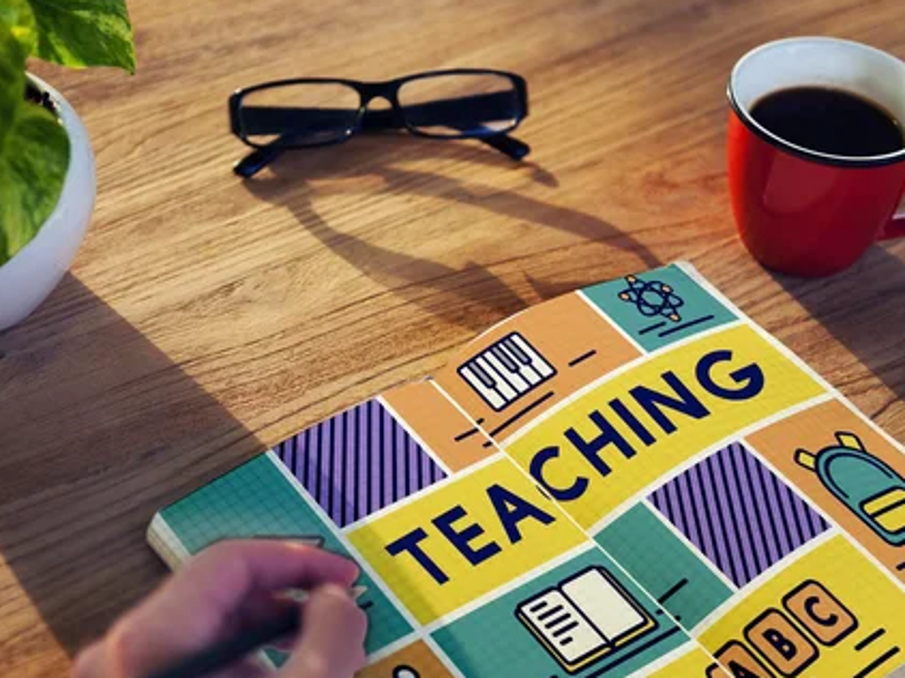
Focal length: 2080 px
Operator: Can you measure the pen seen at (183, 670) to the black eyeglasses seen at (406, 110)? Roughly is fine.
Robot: 39 centimeters or so.
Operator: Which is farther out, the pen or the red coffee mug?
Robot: That would be the red coffee mug.
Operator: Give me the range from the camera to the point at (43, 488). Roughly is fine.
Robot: The depth is 86 centimeters.
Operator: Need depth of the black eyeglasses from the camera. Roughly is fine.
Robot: 102 centimeters from the camera.
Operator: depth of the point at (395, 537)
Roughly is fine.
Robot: The camera is 84 centimeters from the point at (395, 537).
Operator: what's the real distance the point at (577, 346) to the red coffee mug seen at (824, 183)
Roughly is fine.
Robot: The distance is about 13 centimeters.
